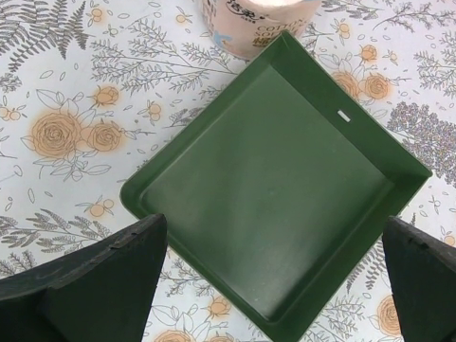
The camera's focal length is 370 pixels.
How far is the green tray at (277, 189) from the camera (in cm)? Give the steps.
True span: about 20.4 cm
Edge pixels: (200, 273), (361, 109)
Apparent span = sqrt((361 - 200)^2 + (273 - 109)^2) = 230 px
Distance = focal length * true span / apparent span = 370 * 20.4 / 230 = 32.8 cm
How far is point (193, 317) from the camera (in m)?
0.329
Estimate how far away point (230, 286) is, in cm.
33.8
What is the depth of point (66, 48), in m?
0.341
